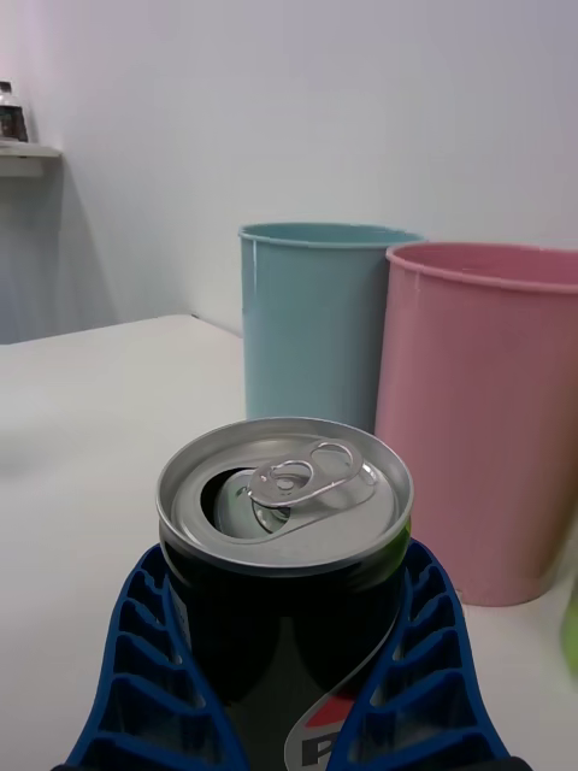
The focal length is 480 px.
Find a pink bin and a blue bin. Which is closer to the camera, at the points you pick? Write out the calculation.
Pink bin: at (481, 374), depth ≈ 25.9 cm
Blue bin: at (313, 317), depth ≈ 36.3 cm
Compare the depths: 25.9 < 36.3
Answer: pink bin
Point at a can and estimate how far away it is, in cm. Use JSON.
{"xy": [285, 571], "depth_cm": 9.3}
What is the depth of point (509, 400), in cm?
25.8
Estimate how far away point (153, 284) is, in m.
1.046
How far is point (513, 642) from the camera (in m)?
0.295
